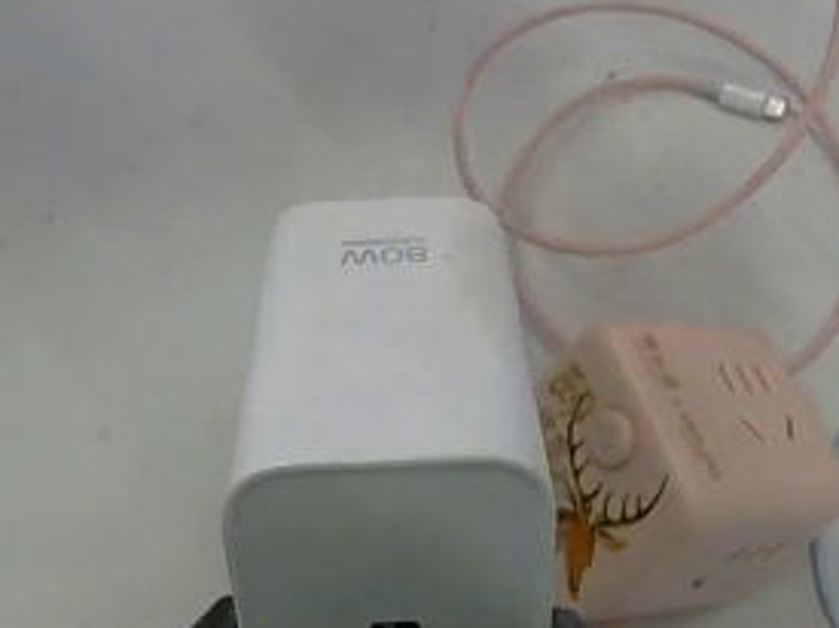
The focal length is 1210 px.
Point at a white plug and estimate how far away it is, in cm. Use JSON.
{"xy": [385, 528], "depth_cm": 11.3}
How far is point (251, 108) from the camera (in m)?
0.419
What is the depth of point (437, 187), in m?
0.388
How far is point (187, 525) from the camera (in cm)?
36.6
